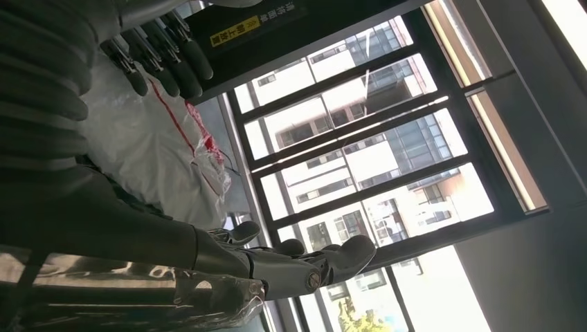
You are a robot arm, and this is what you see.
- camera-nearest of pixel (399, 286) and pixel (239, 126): Pixel (399, 286)
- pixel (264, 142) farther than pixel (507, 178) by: 0.63 m
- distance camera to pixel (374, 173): 2.59 m
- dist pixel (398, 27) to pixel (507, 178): 1.57 m
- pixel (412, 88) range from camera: 2.58 m
